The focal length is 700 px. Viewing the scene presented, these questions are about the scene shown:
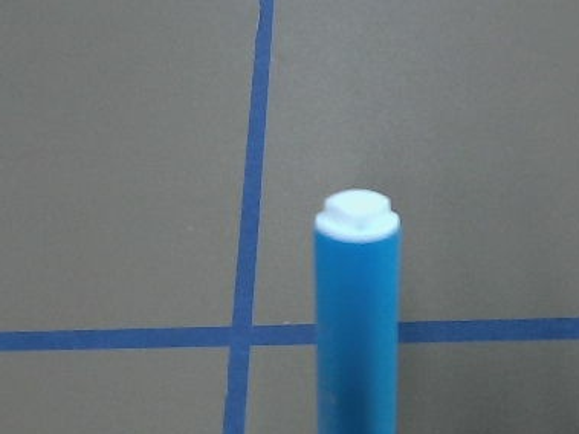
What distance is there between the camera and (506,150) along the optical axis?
1.199ft

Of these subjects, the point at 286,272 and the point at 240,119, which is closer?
the point at 286,272

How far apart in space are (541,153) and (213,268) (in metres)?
0.178

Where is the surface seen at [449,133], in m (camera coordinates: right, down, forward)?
(0.086, -0.045, 0.376)

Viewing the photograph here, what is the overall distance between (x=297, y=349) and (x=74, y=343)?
0.365 feet

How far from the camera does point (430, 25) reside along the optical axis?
1.359 feet

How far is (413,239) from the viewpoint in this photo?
349 millimetres

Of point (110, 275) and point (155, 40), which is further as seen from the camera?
point (155, 40)

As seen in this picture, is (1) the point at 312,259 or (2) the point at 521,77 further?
(2) the point at 521,77

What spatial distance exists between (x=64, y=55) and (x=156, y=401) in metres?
0.238

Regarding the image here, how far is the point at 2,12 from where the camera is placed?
0.478 m

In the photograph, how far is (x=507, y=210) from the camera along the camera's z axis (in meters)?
0.349

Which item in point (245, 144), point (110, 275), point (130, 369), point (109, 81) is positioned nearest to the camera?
point (130, 369)

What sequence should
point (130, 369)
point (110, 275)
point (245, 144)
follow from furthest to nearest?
point (245, 144) > point (110, 275) > point (130, 369)

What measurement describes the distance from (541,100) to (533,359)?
0.145m

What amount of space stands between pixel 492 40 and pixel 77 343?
0.920 ft

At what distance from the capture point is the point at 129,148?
404mm

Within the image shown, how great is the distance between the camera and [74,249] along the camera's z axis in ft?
1.236

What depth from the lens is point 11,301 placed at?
367 mm

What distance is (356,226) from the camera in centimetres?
13.7

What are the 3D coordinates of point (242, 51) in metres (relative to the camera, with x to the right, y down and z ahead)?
(-0.029, -0.101, 0.428)

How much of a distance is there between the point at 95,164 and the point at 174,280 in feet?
0.304

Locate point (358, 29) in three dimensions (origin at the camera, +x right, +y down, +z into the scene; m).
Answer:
(0.042, -0.113, 0.422)
